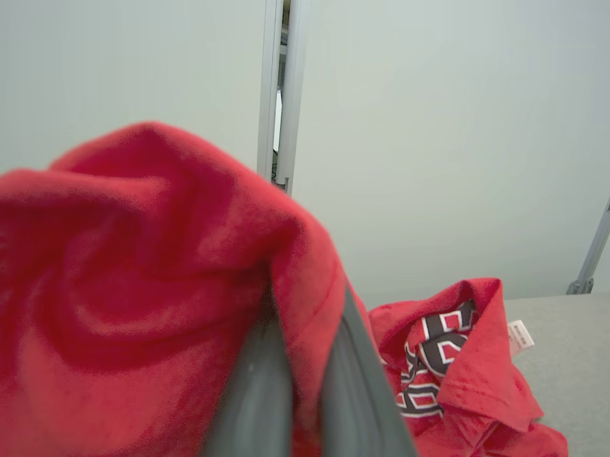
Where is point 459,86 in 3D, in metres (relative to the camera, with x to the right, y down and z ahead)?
(0.346, -0.319, 0.680)

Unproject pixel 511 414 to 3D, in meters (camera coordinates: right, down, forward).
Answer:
(0.146, 0.131, 0.210)

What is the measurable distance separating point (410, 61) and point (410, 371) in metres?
0.610

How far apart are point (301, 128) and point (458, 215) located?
48.9cm

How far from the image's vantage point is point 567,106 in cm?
79.0

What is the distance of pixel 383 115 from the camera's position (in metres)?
0.657

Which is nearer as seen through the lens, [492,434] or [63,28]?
[492,434]

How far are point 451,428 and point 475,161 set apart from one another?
0.713 metres

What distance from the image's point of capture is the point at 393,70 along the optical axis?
0.627m

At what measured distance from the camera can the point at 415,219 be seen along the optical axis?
0.780m

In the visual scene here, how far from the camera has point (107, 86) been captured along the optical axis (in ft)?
1.652

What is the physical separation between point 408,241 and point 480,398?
0.617 m

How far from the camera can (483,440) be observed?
0.207 metres

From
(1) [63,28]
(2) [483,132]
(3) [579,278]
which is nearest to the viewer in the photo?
(1) [63,28]

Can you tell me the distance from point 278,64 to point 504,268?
87.9cm

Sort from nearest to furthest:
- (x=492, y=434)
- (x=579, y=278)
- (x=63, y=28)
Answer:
(x=492, y=434) → (x=63, y=28) → (x=579, y=278)

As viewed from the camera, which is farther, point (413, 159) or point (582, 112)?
point (582, 112)

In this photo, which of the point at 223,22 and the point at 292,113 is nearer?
the point at 223,22

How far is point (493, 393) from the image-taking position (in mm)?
209

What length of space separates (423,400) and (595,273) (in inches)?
51.15

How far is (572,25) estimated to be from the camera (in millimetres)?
704

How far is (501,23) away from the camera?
0.651 metres

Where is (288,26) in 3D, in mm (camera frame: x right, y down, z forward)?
(-31, -368, 557)
